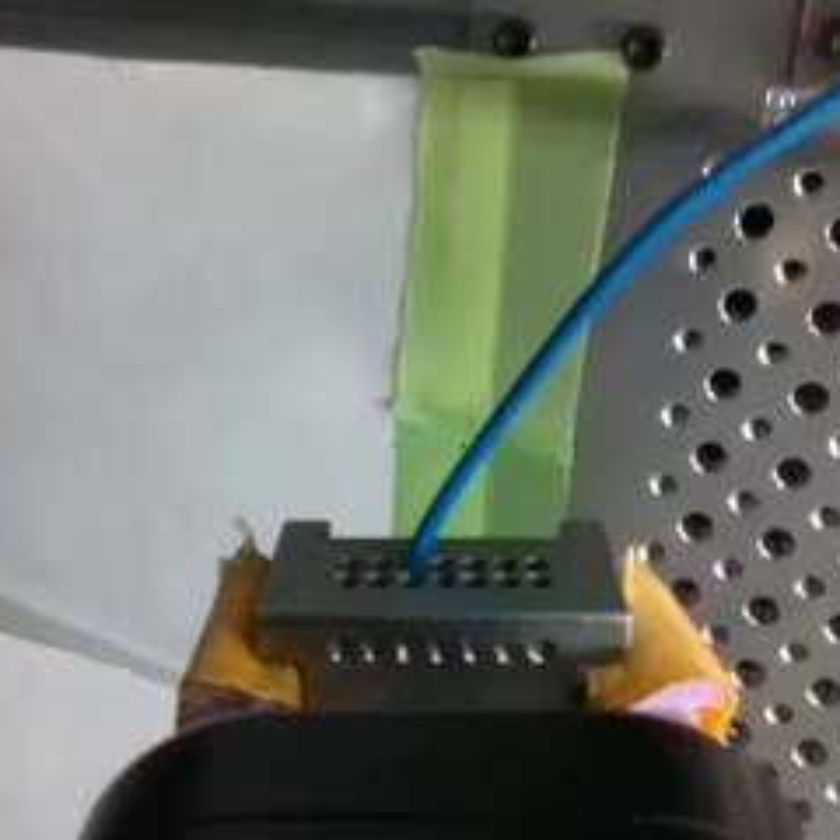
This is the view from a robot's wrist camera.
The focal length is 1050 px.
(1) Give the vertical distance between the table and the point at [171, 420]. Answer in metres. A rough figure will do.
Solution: about 0.00 metres
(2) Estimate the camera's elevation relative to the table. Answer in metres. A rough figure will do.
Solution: about 0.26 metres
